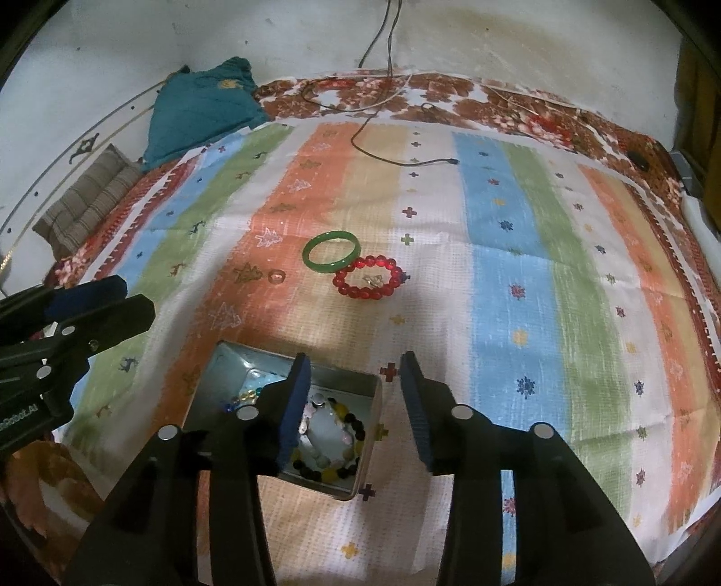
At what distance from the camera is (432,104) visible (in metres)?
0.618

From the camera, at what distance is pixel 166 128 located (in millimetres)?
592

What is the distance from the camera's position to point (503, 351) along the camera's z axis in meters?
0.251

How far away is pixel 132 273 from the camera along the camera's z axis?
1.163 feet

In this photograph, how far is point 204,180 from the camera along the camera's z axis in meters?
0.495

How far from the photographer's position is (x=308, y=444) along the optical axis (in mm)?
215

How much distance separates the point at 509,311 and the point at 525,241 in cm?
12.3

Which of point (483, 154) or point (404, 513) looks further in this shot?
point (483, 154)

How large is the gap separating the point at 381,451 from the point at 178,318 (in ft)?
0.913

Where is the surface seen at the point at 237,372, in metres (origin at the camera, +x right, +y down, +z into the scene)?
(-0.114, 0.072, 0.234)

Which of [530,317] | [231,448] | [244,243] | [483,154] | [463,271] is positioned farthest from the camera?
[483,154]

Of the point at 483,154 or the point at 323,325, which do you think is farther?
the point at 483,154

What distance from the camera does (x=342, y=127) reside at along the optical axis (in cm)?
55.7

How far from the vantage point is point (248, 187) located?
1.462ft

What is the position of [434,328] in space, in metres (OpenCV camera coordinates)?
(0.076, 0.034, 0.272)

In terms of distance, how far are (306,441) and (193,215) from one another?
421mm

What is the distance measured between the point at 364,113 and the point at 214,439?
0.751 metres
